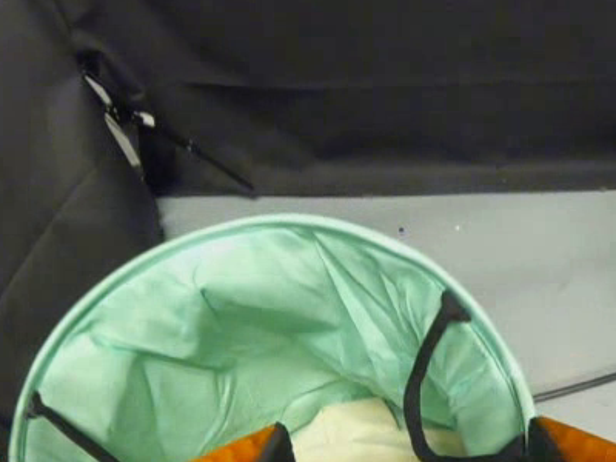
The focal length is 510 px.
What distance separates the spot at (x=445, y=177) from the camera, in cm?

The depth is 102.6 centimetres.

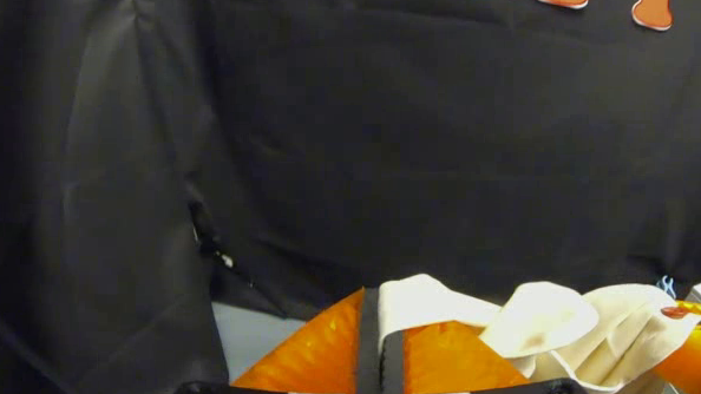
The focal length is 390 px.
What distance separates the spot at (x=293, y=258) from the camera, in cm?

The depth is 104.4 centimetres.

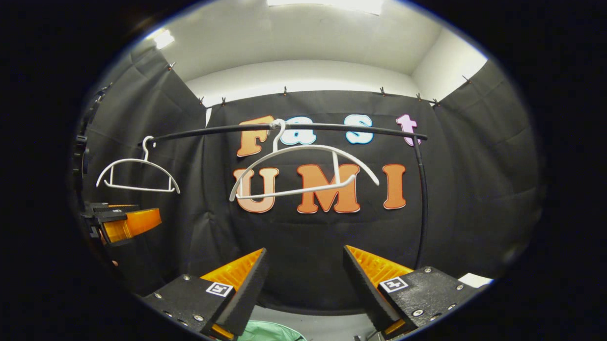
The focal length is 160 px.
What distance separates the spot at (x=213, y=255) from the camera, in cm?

The depth is 82.1 centimetres.

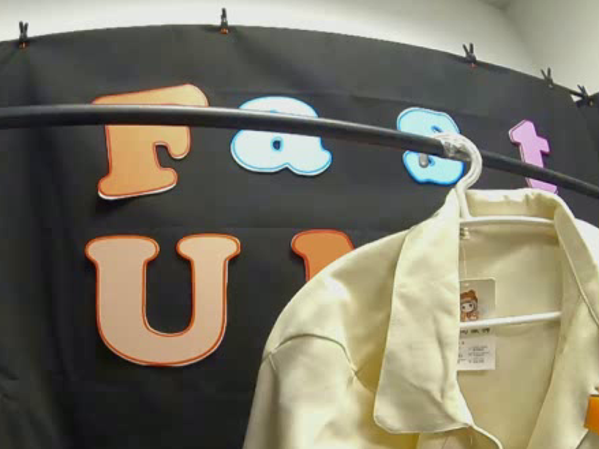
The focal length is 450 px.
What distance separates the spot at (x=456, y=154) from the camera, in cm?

The depth is 40.0 centimetres.

